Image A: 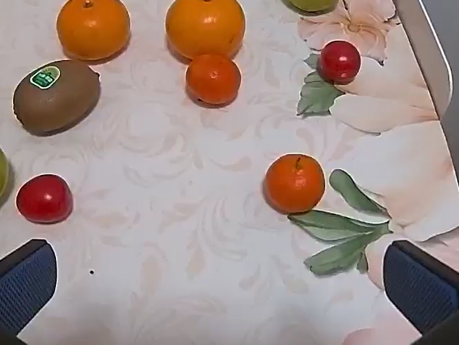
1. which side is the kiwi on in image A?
left
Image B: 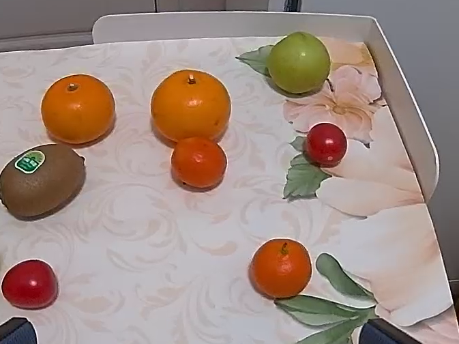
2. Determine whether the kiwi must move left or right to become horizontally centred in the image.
right
